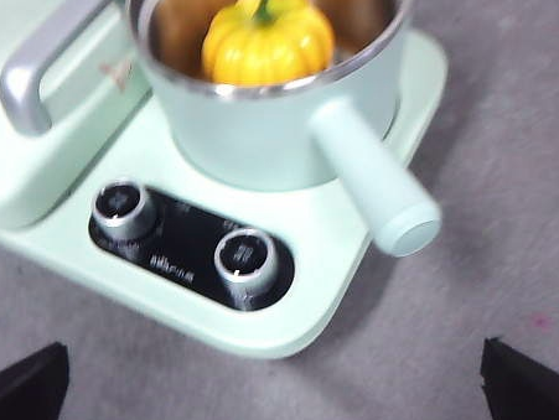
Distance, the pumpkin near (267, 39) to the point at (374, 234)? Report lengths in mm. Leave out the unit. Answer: 149
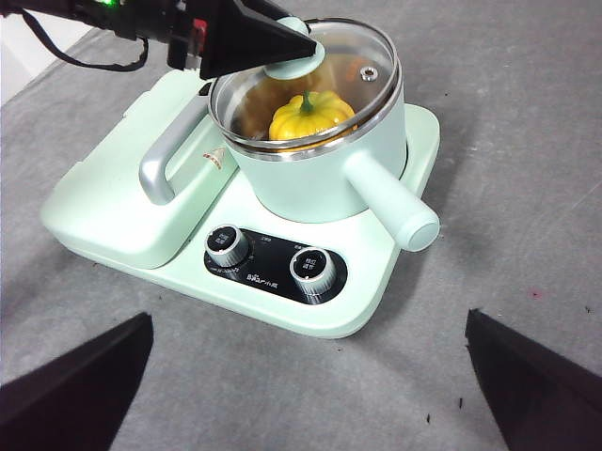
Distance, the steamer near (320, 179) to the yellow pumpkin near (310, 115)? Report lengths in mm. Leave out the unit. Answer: 82
